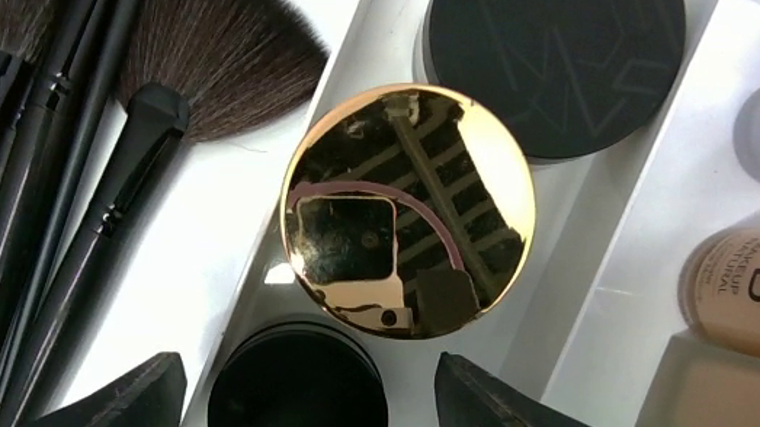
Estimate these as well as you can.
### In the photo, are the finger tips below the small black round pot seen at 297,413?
no

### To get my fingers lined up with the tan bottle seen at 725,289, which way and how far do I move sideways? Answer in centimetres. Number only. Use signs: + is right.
+11.0

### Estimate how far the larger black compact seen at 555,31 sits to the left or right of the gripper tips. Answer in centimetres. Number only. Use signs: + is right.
+6.0

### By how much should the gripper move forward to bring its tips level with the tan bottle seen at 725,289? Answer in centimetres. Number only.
1.6

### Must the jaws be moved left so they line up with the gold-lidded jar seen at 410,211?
no

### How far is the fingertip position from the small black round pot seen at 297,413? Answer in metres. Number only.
0.014

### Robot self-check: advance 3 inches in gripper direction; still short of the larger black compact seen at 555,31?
no

